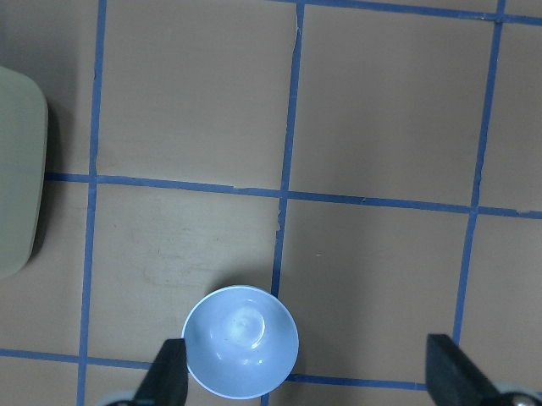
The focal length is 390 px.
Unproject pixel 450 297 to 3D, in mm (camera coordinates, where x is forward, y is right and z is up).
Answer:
(504, 227, -119)

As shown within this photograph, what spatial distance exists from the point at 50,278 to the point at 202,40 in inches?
14.07

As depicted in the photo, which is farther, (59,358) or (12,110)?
(59,358)

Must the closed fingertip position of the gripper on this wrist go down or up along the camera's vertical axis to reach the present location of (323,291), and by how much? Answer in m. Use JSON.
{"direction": "down", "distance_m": 0.054}

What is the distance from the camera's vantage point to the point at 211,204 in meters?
0.495

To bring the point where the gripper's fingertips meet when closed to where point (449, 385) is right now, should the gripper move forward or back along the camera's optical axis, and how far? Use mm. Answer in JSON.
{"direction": "back", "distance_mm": 35}

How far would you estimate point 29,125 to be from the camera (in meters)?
0.465

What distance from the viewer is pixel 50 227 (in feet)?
1.629

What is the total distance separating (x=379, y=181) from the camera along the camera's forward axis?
0.493 meters

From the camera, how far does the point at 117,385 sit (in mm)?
516

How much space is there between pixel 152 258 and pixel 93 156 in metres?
0.148

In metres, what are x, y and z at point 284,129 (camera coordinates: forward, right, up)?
(0.488, 0.015, 0.093)

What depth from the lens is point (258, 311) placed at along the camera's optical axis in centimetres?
50.6

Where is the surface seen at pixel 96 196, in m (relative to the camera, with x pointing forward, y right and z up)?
(0.494, -0.223, 0.010)

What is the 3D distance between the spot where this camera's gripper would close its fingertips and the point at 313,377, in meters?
0.398

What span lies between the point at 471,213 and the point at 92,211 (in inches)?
18.79

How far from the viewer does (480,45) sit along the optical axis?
480 mm

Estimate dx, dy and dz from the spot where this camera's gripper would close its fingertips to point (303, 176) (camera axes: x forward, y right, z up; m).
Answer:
(0.332, 0.026, 0.093)

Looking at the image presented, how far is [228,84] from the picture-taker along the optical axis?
48.3 centimetres

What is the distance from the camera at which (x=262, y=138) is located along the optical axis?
48.9 centimetres

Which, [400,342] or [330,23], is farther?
[400,342]

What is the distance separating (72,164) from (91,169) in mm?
24

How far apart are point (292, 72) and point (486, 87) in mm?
240

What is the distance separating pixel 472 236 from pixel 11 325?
0.604 m
